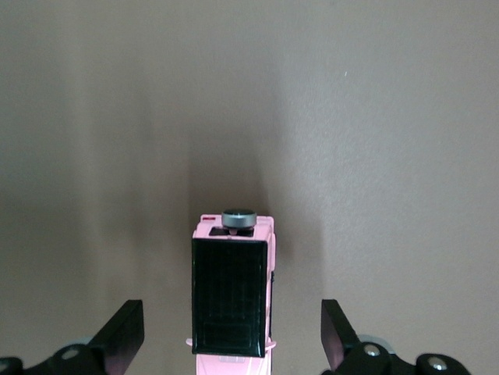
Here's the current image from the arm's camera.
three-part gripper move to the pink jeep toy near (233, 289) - right: 0.0 inches; up: 0.3 inches; forward: 0.2 inches
